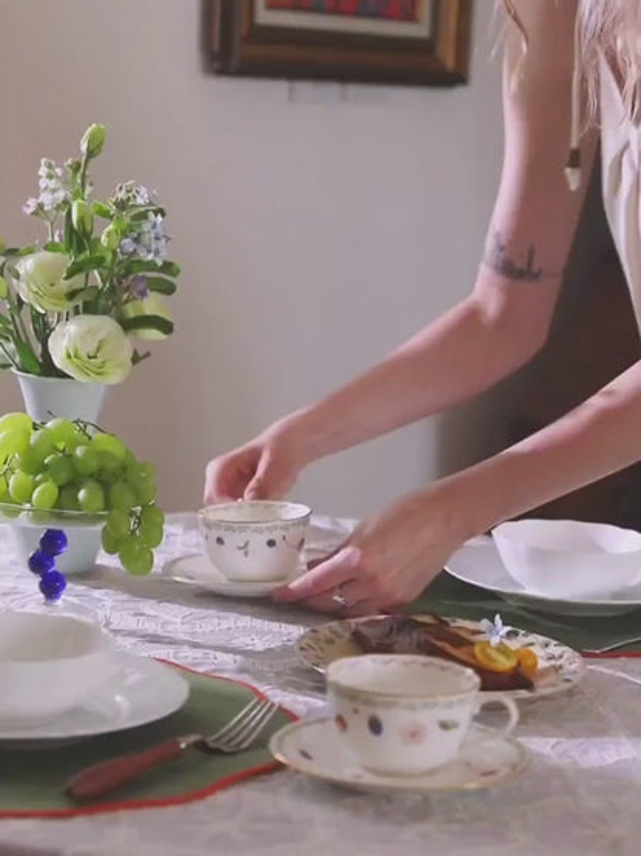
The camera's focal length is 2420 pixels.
**Question:** What's the distance from my viewpoint to the white teacup located at (406, 710)?
**Answer:** Roughly 1.37 m from the viewpoint.

**Question:** Between the silver fork located at (171, 750) and the white vase located at (70, 409), what's the distance?
**Answer:** Best guess: 0.55 m.

**Question:** is the white plate located at (543, 647) further away than 4 m from cam
(yes/no)
**Answer:** no

**Question:** the depth at the white vase located at (70, 409)?
**Answer:** Looks like 1.92 m.

**Question:** the camera and the silver fork located at (171, 750) less than 0.83 m apart? (yes/no)
**Answer:** no

**Question:** please estimate depth for the saucer located at (344, 771)
**Answer:** It's roughly 1.39 m from the lens.

**Question:** Where along the depth axis is the spot at (308, 616), counting from the camera?
**Answer:** Estimated at 1.80 m.

**Question:** What's the distance to the spot at (147, 529) from the camera position?
**Answer:** Close to 1.83 m.

